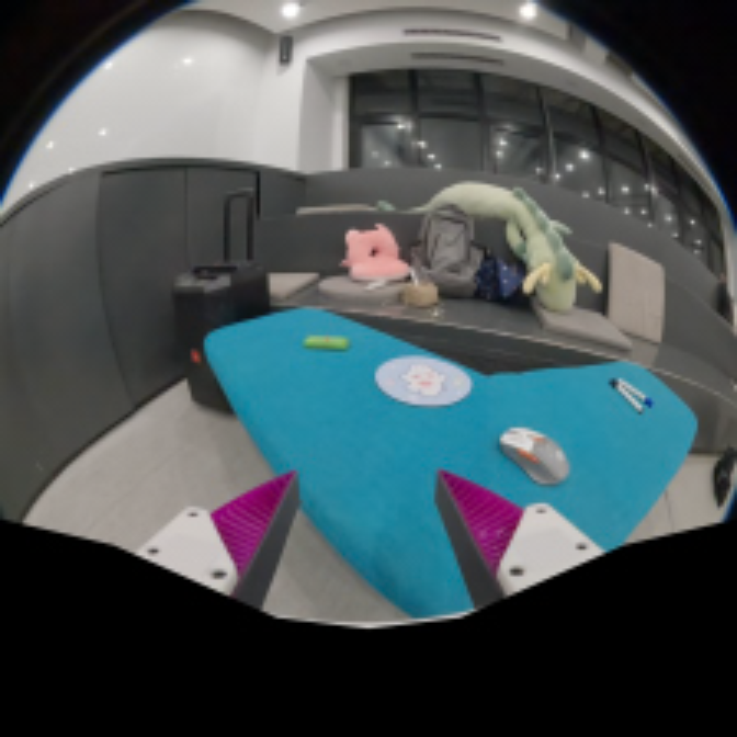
* **camera depth of the dark suitcase at <208, 324>:** 87 cm
* **distance the grey computer mouse at <534, 452> to the white round disc at <422, 383>:** 28 cm
* **lens-to-grey computer mouse at <534, 452> distance:** 35 cm
* **the point at <222, 222> camera distance:** 127 cm
* **the white round disc at <422, 383> distance to camera:** 58 cm
